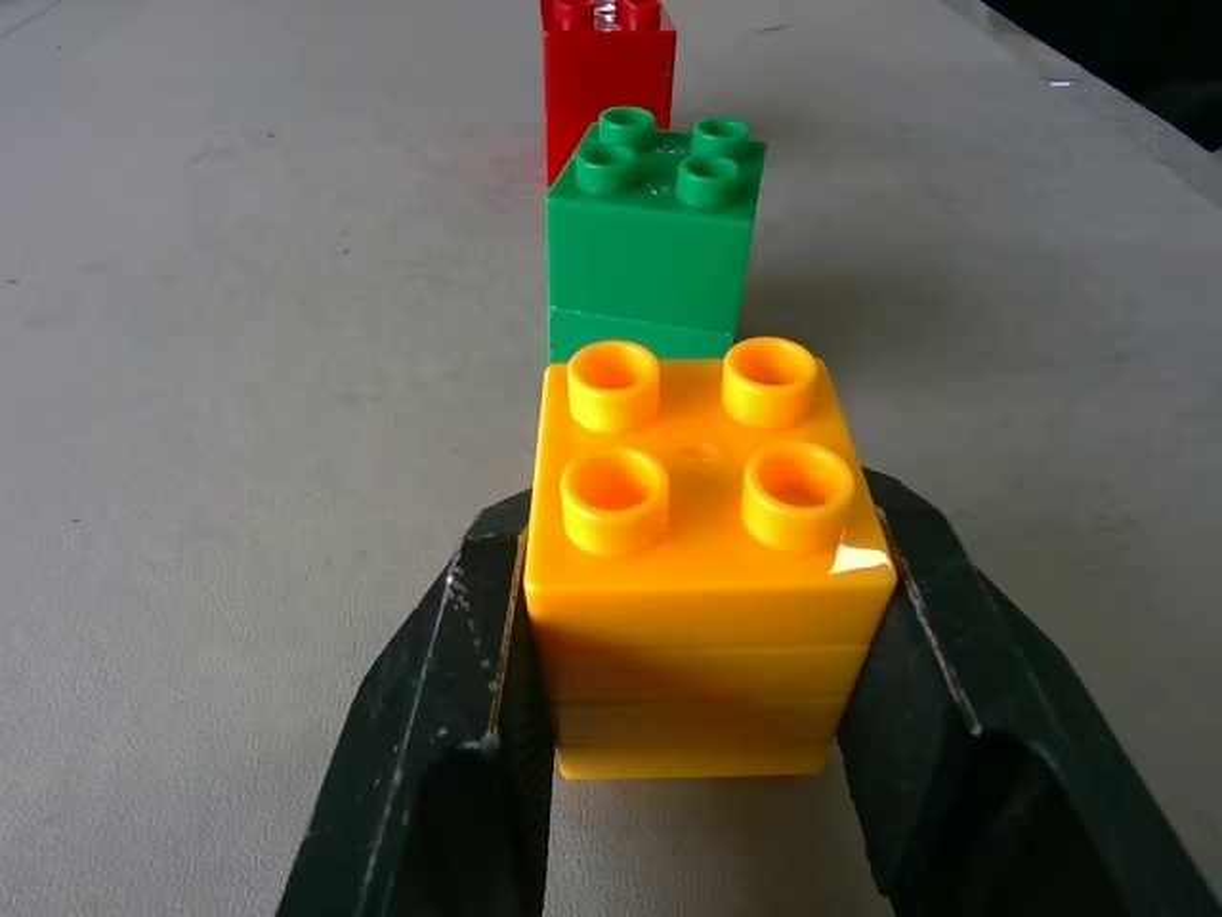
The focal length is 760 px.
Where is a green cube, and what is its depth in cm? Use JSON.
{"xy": [652, 209], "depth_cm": 10.3}
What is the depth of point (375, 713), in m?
0.062
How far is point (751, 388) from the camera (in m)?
0.077
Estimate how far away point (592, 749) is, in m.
0.081
